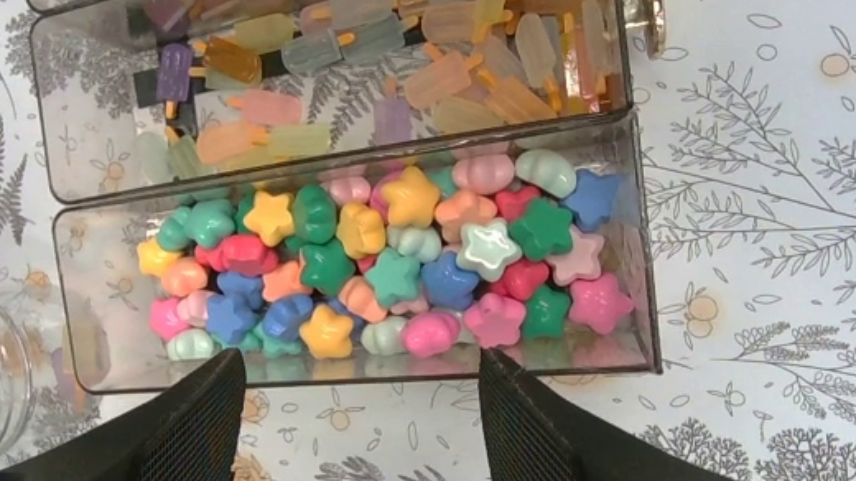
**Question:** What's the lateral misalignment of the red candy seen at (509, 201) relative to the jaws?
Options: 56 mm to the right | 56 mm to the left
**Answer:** 56 mm to the right

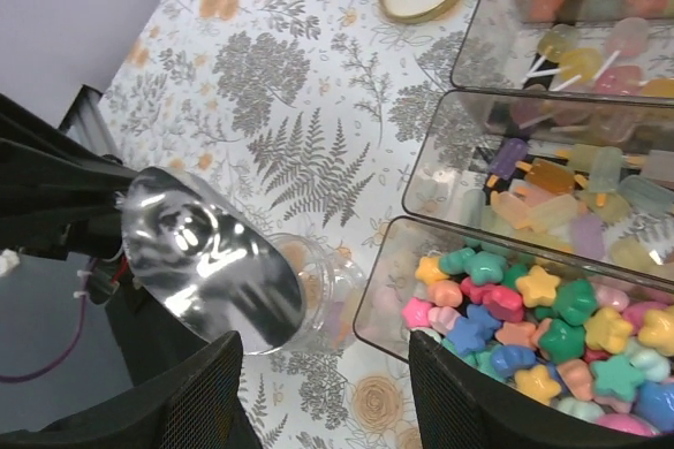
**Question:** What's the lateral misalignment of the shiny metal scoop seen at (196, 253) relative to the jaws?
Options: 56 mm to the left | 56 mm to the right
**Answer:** 56 mm to the left

